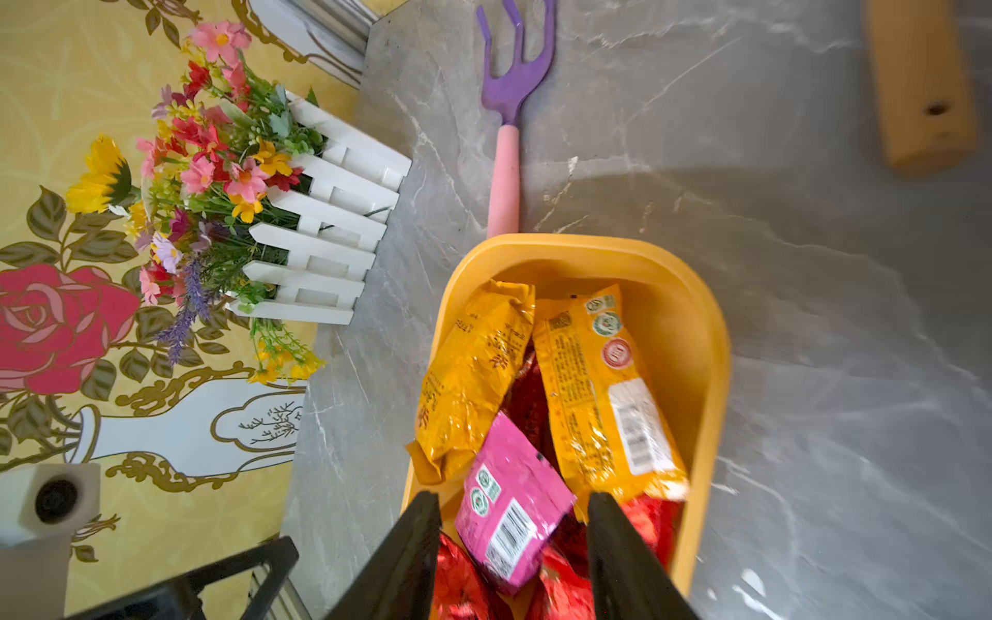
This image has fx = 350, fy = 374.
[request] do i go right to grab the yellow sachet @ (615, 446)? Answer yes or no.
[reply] yes
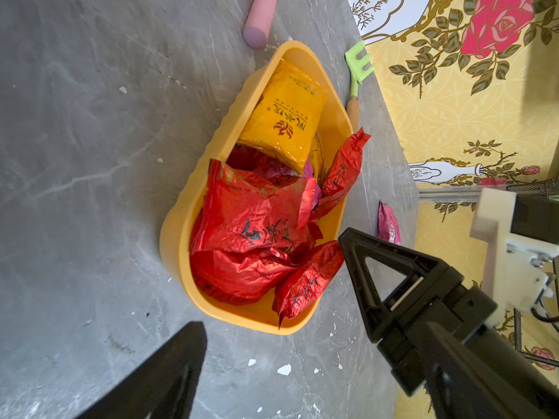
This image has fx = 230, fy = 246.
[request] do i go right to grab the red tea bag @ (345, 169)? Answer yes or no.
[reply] yes
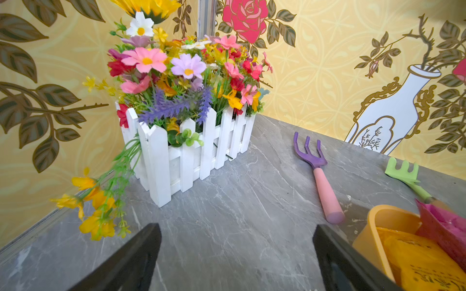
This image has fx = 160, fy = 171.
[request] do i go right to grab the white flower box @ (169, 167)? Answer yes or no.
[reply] no
